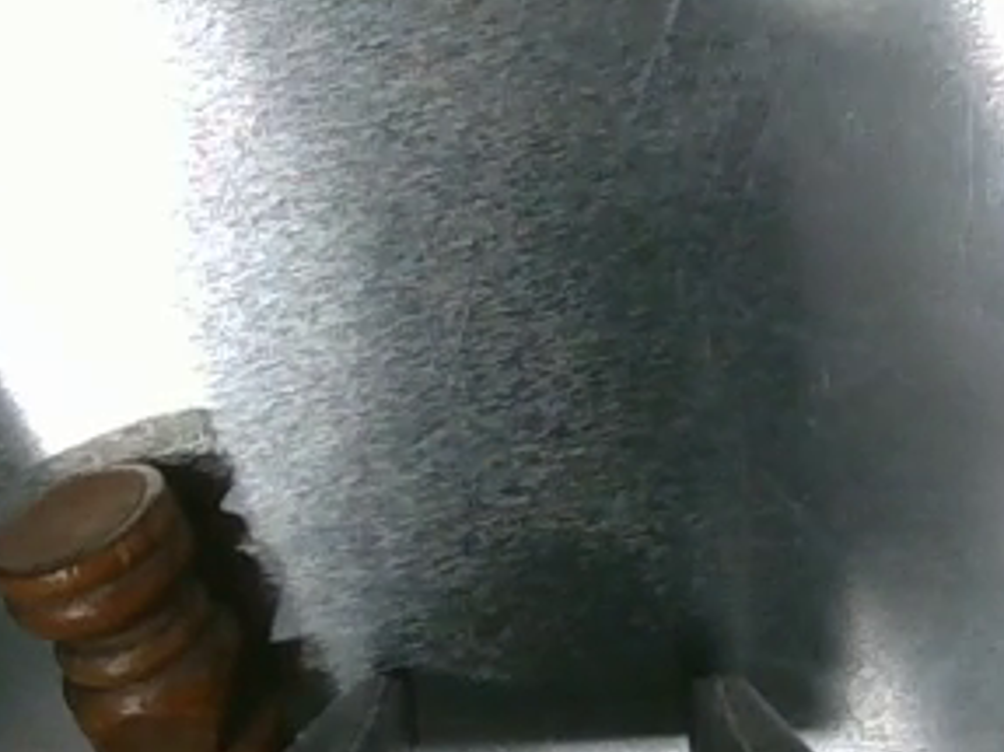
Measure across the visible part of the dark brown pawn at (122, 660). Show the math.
Actual size ~ 1.5 cm
Endpoints: (67, 694), (214, 606)
Apparent size = sqrt((214 - 67)**2 + (694 - 606)**2) = 171 px
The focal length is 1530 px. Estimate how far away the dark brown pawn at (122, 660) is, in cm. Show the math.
Distance from the camera = focal length * actual size / apparent size = 1530 * 1.5 / 171 = 13.4 cm
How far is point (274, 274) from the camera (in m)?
0.128
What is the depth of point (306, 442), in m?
0.137
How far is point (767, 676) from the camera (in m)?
0.152
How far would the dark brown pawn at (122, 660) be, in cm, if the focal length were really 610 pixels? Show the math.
Distance from the camera = focal length * actual size / apparent size = 610 * 1.5 / 171 = 5.4 cm
